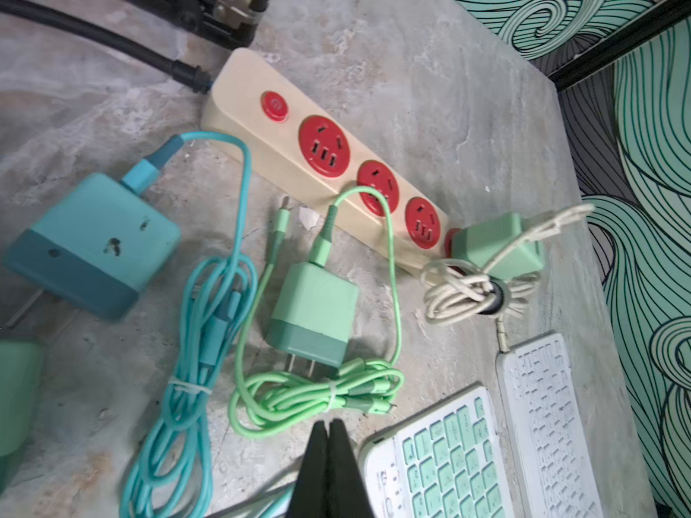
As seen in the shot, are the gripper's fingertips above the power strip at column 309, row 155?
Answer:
No.
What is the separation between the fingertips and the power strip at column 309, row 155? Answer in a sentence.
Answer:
Right now, the power strip at column 309, row 155 is 0.133m from the gripper tips.
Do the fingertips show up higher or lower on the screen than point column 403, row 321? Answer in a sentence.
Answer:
In the camera image, the fingertips appear lower than point column 403, row 321.
